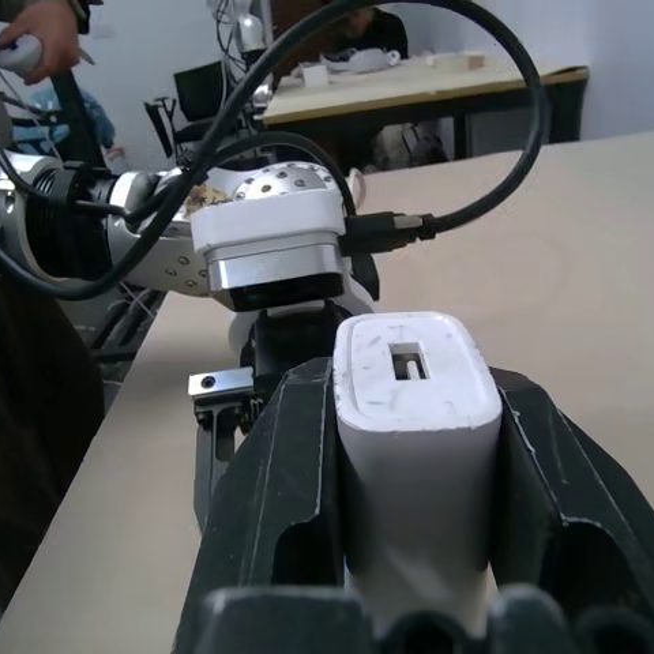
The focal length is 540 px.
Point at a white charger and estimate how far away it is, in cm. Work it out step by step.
Position in the image: (417, 402)
Edges: (345, 473), (492, 473)
Apparent size = 492 - 345 = 147 px
Physical size: about 1.9 cm
Distance = focal length * physical size / apparent size = 540 * 1.9 / 147 = 7.0 cm
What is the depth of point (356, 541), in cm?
7.4
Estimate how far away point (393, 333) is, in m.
0.089
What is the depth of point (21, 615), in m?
0.196
